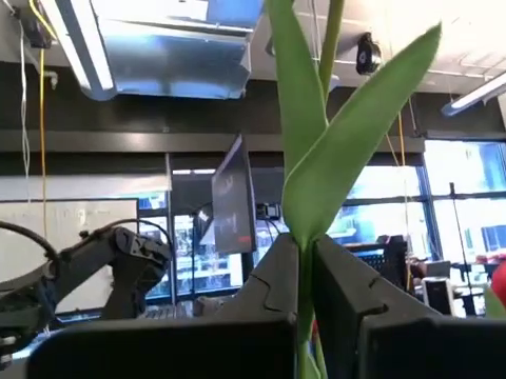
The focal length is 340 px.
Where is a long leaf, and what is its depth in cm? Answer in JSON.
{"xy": [300, 99], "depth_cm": 10.6}
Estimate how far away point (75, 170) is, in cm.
309.0
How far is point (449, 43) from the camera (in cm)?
349.1
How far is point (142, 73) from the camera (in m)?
2.824
